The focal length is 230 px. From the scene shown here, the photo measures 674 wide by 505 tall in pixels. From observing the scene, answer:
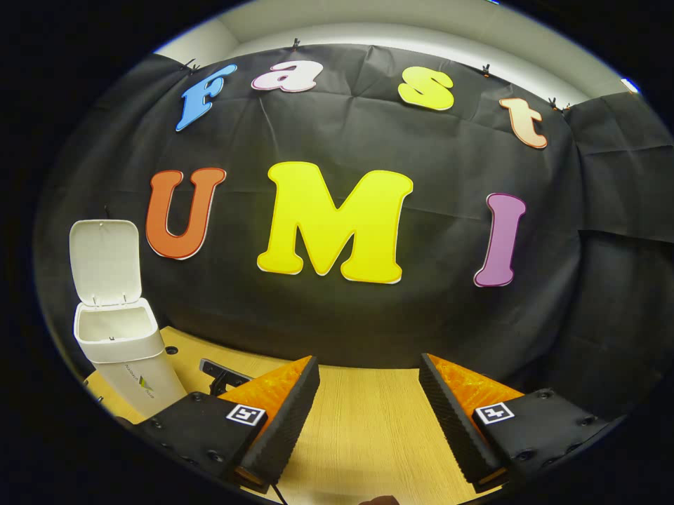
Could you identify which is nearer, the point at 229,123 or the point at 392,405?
the point at 392,405

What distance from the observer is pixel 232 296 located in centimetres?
61.2

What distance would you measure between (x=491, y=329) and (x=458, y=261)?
1.040 feet

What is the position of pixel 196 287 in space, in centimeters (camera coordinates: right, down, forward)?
(-46.2, 12.0, 61.7)

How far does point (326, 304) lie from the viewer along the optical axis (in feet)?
1.946

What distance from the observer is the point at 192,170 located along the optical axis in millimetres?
610

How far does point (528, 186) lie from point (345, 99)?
693 mm

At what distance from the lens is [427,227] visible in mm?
558

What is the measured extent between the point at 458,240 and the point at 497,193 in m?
0.227

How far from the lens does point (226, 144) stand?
1.977 ft

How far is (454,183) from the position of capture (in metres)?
0.547

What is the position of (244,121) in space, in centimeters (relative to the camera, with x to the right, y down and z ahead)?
(-33.8, -50.5, 60.0)

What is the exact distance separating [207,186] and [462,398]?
30.67 inches

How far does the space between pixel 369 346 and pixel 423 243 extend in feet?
1.265

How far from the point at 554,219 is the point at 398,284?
2.089ft

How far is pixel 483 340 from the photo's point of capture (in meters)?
0.586

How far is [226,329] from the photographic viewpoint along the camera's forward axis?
2.075ft

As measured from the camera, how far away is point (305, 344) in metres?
0.631

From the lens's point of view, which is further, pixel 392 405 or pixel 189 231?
pixel 189 231

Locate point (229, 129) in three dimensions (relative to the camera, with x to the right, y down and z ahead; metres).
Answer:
(-0.391, -0.480, 0.604)

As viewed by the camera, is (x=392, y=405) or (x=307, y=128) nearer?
(x=392, y=405)
